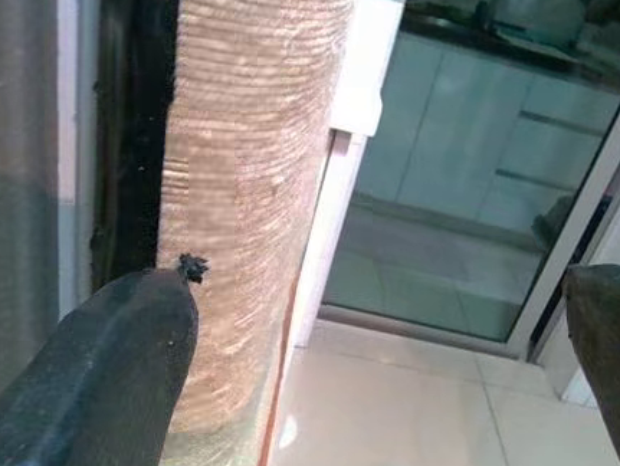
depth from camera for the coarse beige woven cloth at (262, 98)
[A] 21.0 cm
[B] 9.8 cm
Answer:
B
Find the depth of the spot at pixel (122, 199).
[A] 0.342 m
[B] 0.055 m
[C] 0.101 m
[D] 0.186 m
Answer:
C
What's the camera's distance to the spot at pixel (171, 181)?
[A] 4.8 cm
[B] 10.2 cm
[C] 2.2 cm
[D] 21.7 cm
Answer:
B
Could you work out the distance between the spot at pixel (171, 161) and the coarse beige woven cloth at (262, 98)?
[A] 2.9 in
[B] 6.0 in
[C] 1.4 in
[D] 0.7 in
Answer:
D
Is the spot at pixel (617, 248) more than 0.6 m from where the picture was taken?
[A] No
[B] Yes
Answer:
B
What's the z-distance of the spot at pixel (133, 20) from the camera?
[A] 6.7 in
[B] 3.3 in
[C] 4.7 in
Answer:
B
